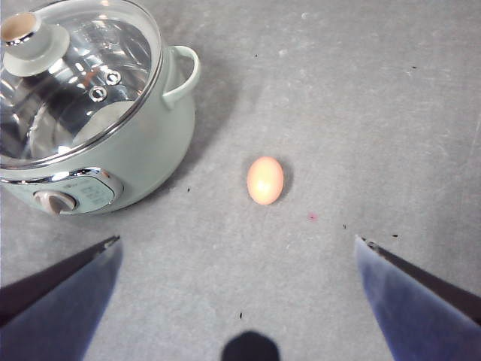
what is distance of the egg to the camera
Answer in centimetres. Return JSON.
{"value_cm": 38.4}

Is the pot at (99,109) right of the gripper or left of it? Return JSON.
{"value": "left"}

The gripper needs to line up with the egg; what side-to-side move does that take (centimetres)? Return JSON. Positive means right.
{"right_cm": 2.3}

